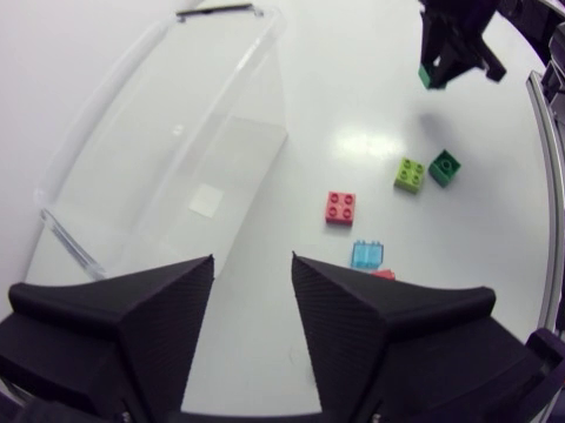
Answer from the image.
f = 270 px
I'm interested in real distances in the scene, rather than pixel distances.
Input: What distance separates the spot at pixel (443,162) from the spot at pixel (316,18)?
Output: Roughly 40.6 cm.
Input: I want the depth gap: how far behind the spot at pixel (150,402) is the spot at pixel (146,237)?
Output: The gap is 10.0 cm.
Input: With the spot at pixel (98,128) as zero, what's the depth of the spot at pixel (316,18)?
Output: 21.6 cm more distance.
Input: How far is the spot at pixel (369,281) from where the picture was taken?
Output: 6.9 cm.
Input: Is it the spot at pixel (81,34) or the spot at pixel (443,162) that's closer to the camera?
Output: Looks like the spot at pixel (443,162).
